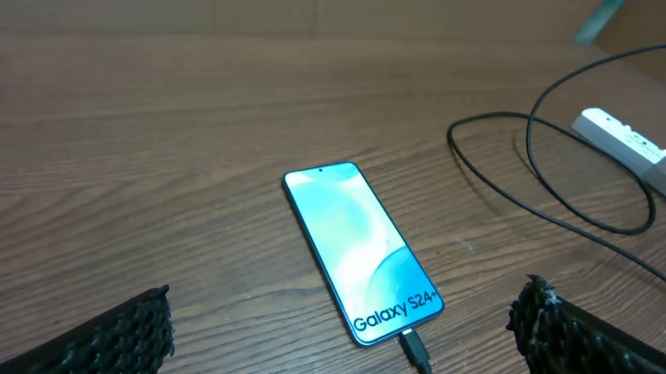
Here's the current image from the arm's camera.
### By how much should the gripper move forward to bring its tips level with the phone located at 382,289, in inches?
Something like 4.6 in.

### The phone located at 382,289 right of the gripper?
Yes.

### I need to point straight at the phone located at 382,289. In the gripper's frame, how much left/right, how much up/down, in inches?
The gripper should go 1.4 in right and 4.0 in down.

